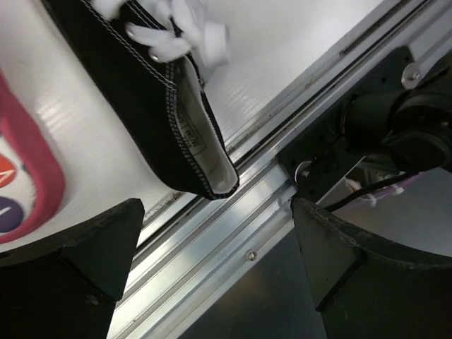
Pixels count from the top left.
<question>So in this shot, is the black sneaker at x=154, y=92 right or left of the flip-flop at x=32, y=178?</question>
<answer>Right.</answer>
<question>Image-space vertical direction needed to move the black sneaker at x=154, y=92 onto the flip-flop at x=32, y=178: up or down?</question>
<answer>Down.</answer>
